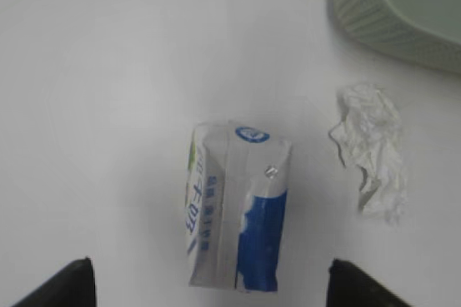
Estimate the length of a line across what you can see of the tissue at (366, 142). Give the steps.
Actual span: about 8.3 cm
Opposite edges: (360, 83), (374, 215)
Span in the image = sqrt((374 - 360)^2 + (215 - 83)^2) = 133 px
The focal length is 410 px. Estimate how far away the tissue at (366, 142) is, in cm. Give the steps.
Distance = focal length * actual span / span in the image = 410 * 8.3 / 133 = 25.6 cm
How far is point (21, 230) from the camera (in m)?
0.28
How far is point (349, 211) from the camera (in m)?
0.28
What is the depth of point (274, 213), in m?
0.17
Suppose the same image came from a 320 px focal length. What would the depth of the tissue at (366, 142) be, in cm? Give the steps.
Distance = focal length * actual span / span in the image = 320 * 8.3 / 133 = 20.0 cm
